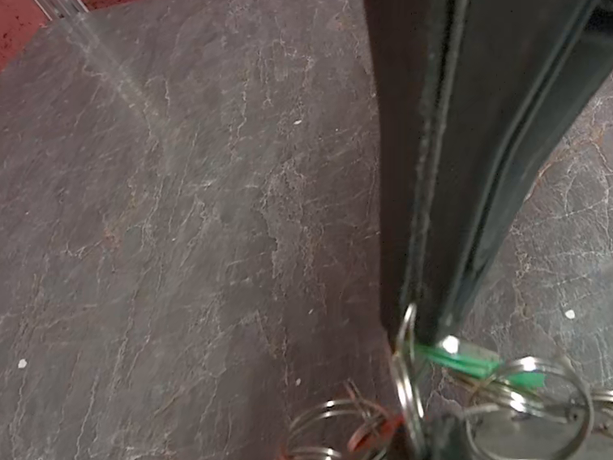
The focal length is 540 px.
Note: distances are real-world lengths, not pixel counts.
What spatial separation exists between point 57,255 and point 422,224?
1.439 feet

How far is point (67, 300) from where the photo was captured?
0.437 meters

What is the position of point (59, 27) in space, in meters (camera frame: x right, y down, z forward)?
(-0.306, -0.247, 0.756)

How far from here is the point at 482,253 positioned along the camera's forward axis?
0.090 meters

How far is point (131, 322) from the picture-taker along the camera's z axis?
39.7 centimetres

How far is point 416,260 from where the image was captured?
83 mm

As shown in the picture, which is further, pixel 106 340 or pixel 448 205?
pixel 106 340

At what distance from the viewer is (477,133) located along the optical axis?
71 millimetres

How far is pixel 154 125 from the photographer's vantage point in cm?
52.9

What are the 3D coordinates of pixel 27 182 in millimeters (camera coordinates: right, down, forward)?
(-239, -45, 555)

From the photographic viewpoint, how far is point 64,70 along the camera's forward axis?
2.206 feet

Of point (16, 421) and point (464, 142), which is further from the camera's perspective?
point (16, 421)

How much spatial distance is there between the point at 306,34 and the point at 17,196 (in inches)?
11.17

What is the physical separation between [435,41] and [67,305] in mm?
408

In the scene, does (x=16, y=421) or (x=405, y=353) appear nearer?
(x=405, y=353)

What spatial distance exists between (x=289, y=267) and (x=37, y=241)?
236mm

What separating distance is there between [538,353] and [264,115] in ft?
0.964

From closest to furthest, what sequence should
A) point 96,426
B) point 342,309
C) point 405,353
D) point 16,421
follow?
point 405,353, point 342,309, point 96,426, point 16,421

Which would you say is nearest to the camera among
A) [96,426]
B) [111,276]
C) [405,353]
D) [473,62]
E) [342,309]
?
[473,62]

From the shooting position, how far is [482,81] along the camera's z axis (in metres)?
0.068

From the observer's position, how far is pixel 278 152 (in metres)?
0.434

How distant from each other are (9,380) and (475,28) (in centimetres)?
41.7

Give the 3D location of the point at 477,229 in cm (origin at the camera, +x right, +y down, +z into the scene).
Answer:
(2.6, 0.0, 7.9)
